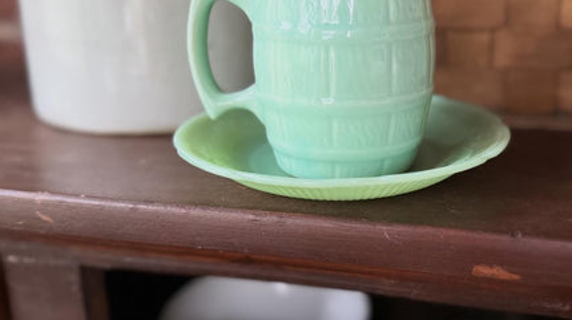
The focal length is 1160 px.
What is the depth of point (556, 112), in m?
0.613
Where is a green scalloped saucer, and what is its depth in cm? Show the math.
Pixel: (261, 170)
Edges: (184, 157), (506, 144)
Span in pixels = √((506 - 184)² + (157 - 144)²) = 322 px
Physical span ≈ 15.2 cm
Depth = focal length · physical span / span in pixels = 1160 · 15.2 / 322 = 54.8 cm
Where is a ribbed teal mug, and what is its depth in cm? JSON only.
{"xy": [329, 53], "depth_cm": 50.2}
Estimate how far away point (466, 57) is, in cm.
61.5
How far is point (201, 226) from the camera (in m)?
0.509
